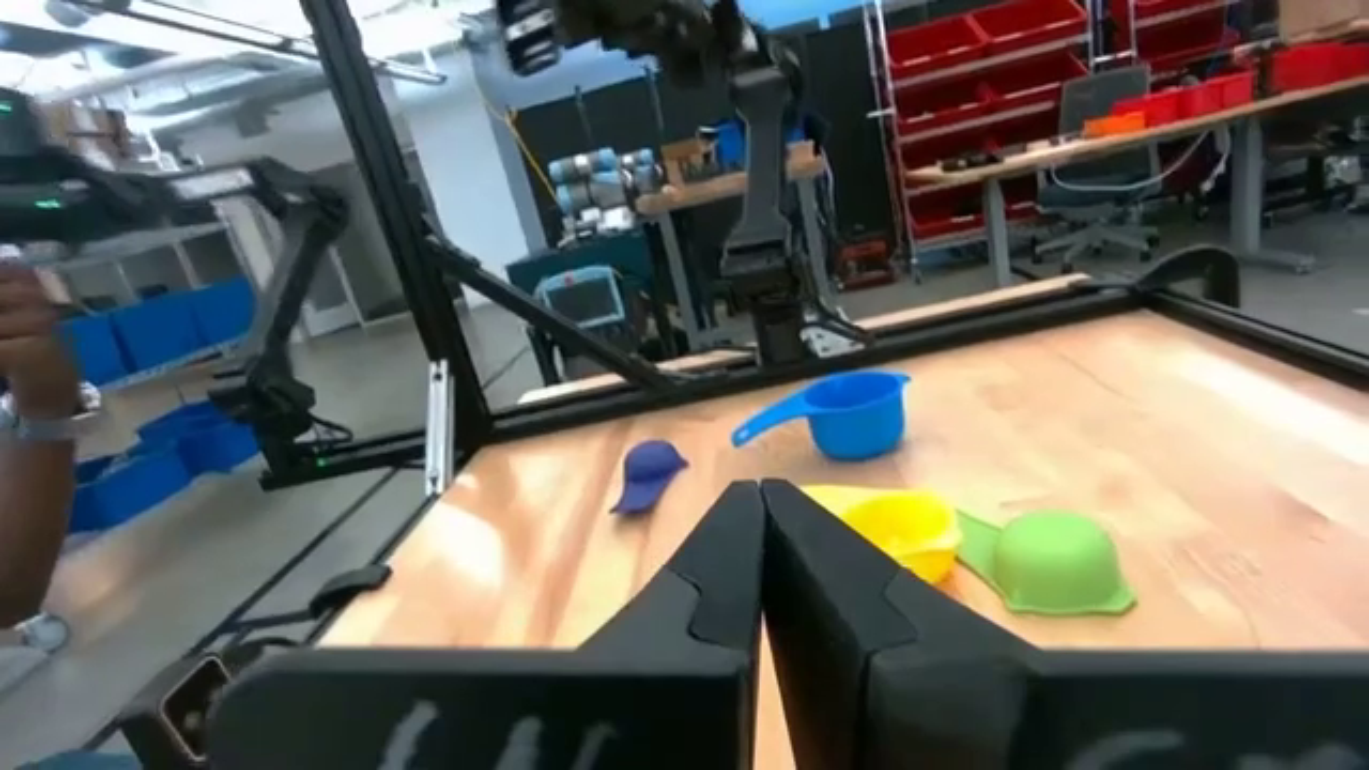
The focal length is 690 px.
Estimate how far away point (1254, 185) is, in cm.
318.5
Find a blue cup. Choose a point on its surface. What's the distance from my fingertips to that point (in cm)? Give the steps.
Where the fingertips would meet: at (754, 508), depth: about 10.9 cm
Blue cup: at (852, 416), depth: about 52.2 cm
Forward = object depth - fingertip depth = 52.2 - 10.9 = 41.3 cm
Right of the fingertips: about 11.4 cm
Down from the fingertips: about 0.1 cm
Total distance = sqrt(forward^2 + right^2 + down^2) = sqrt(41.3^2 + 11.4^2 + 0.1^2) = 42.8 cm
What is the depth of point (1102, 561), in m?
0.324
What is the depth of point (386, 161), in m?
0.688
